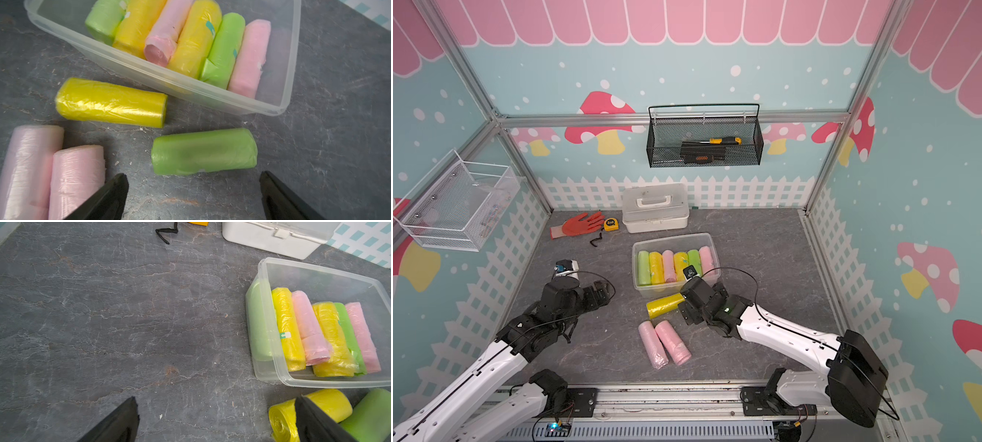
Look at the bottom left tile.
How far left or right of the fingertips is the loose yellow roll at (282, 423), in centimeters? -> right by 9.8 cm
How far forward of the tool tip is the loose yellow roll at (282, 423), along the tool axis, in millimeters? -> roughly 80 mm
